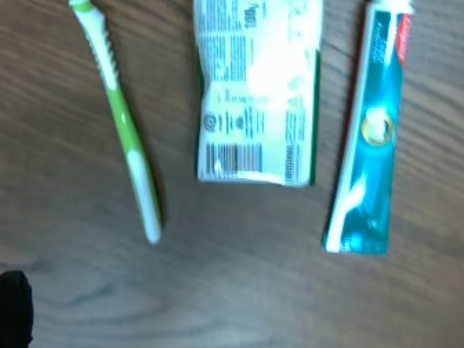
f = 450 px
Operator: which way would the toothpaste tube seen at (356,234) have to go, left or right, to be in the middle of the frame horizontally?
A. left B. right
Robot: A
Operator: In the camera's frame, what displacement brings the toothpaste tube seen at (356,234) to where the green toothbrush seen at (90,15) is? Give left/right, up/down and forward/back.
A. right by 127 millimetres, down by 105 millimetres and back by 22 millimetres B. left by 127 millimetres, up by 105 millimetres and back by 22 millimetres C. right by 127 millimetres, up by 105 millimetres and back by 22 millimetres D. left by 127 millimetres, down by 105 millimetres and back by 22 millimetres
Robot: B
